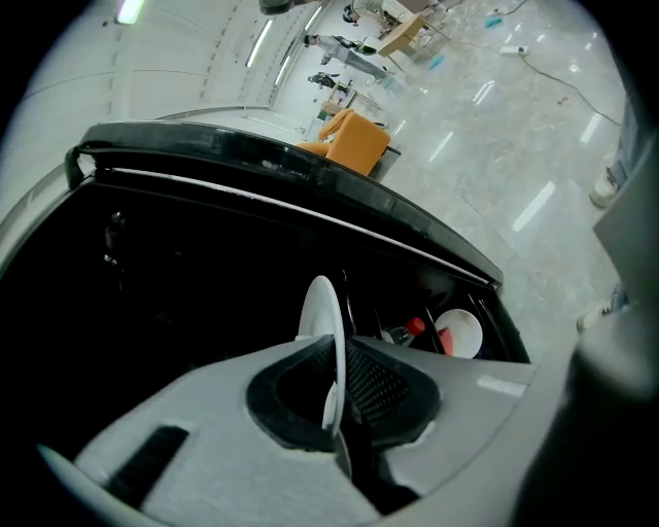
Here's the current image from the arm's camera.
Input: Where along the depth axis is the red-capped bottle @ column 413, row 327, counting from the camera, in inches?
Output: 10.1 in
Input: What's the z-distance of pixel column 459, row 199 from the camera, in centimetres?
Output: 63.9 cm
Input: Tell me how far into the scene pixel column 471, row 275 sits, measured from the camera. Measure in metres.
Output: 0.291 m
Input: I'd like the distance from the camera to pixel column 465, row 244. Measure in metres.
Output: 0.240 m
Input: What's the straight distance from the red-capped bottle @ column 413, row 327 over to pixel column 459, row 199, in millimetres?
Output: 780 mm
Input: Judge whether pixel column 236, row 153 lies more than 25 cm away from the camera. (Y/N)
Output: N
